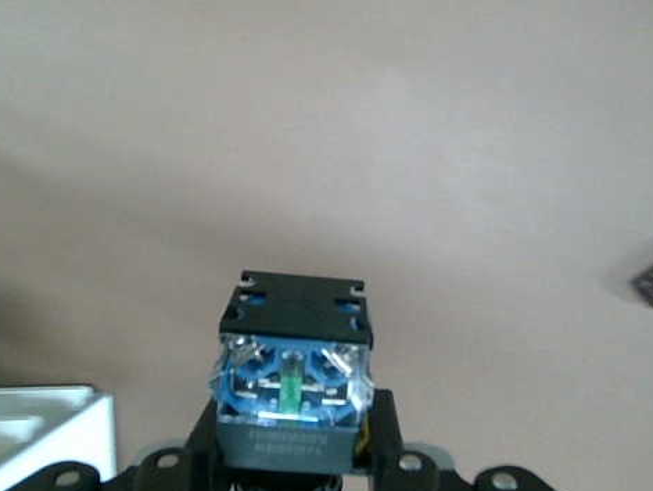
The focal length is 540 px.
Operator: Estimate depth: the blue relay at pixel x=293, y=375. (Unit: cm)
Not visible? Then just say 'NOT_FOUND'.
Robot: The depth is 13.4 cm.
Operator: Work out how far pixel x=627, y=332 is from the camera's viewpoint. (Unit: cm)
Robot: Close to 44.8 cm.
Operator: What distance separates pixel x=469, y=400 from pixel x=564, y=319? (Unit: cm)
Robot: 10.7 cm
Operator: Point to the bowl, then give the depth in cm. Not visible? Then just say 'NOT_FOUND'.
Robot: NOT_FOUND
